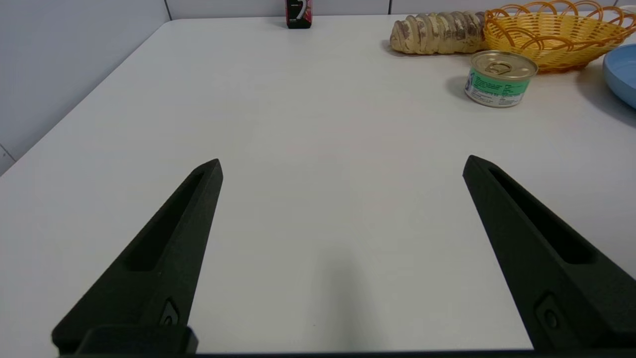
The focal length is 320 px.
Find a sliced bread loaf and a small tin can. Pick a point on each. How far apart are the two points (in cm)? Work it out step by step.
Sliced bread loaf: at (437, 33), depth ≈ 42.7 cm
Small tin can: at (500, 78), depth ≈ 32.2 cm
Gap across the image ≈ 9.8 cm
Depth gap = 42.7 - 32.2 = 10.5 cm
Straight-line distance = sqrt(gap across the image^2 + depth gap^2) = sqrt(9.8^2 + 10.5^2) = 14.4 cm
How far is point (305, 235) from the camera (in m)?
0.222
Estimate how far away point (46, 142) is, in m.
0.313
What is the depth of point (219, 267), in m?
0.204
